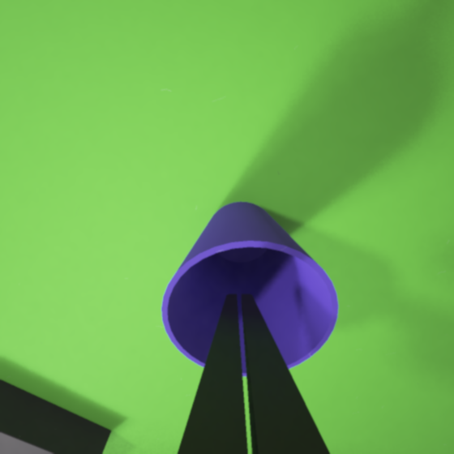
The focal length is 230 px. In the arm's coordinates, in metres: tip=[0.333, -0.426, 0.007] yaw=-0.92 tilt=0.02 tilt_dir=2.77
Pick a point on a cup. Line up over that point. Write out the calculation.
Cup: pixel (254, 272)
Spot straight below the gripper: (235, 218)
Offset right in the picture ≈ 0.018 m
Offset up in the picture ≈ -0.045 m
Picture right, in the arm's axes = (cos(yaw), sin(yaw)) = (cos(-0.92), sin(-0.92)) = (0.606, -0.796)
Picture up, in the arm's axes = (-sin(yaw), cos(yaw)) = (0.796, 0.606)
Move = offset right × picture right + offset up × picture up = 0.018 × (0.606, -0.796) + (-0.045) × (0.796, 0.606) = (-0.025, -0.042) m
Goal = tip + move = (0.333, -0.426) + (-0.025, -0.042) = (0.308, -0.468) m
Length of the move = √((-0.025)² + (-0.042)²) = 0.049 m
Lined up already (within 0.02 m)? 0.049 ≥ 0.02, so no
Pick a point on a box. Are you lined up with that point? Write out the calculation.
Box: pixel (44, 426)
Spot straight below the gripper: (235, 218)
Offset right in the picture ≈ -0.250 m
Offset up in the picture ≈ -0.285 m
Picture right, in the arm's axes = (cos(yaw), sin(yaw)) = (cos(-0.92), sin(-0.92)) = (0.606, -0.796)
Picture up, in the arm's axes = (-sin(yaw), cos(yaw)) = (0.796, 0.606)
Move = offset right × picture right + offset up × picture up = -0.250 × (0.606, -0.796) + (-0.285) × (0.796, 0.606) = (-0.378, 0.026) m
Goal = tip + move = (0.333, -0.426) + (-0.378, 0.026) = (-0.045, -0.400) m
Length of the move = √((-0.378)² + 0.026²) = 0.379 m
Lined up (within 0.02 m)? 0.379 ≥ 0.02, so no
